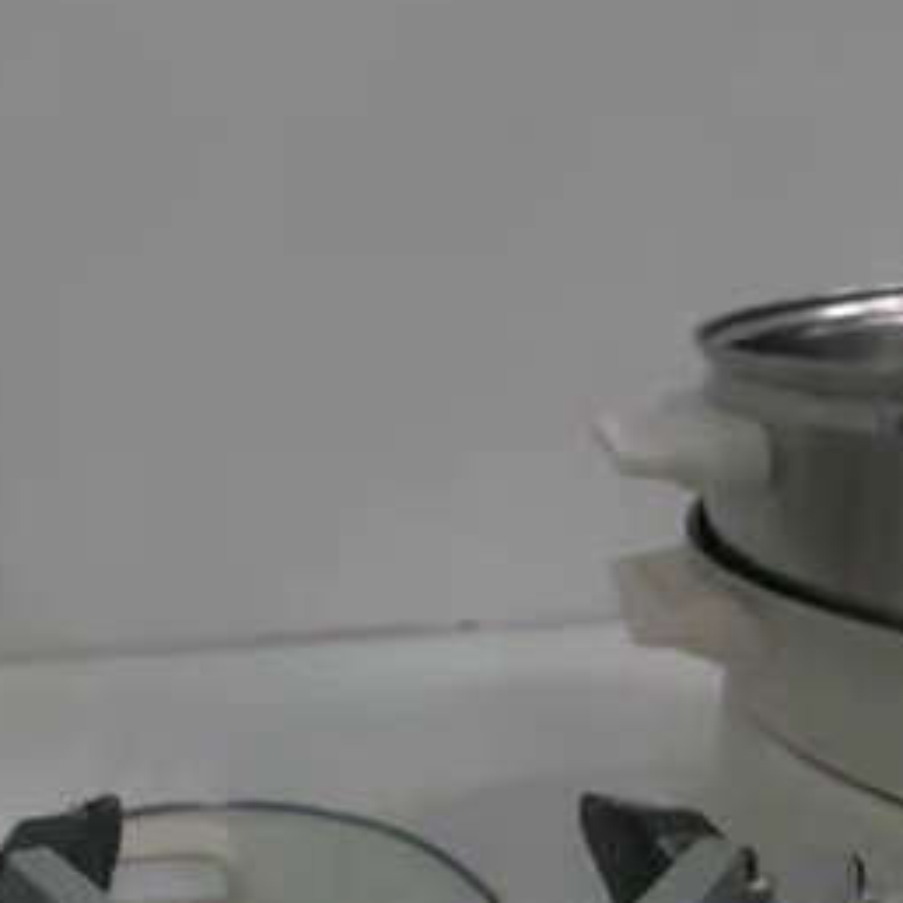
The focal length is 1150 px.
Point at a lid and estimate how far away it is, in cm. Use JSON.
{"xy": [225, 862], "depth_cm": 40.4}
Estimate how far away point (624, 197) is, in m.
0.688
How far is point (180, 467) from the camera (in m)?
0.752
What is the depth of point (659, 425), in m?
0.382
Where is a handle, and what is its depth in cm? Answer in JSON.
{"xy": [684, 442], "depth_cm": 36.4}
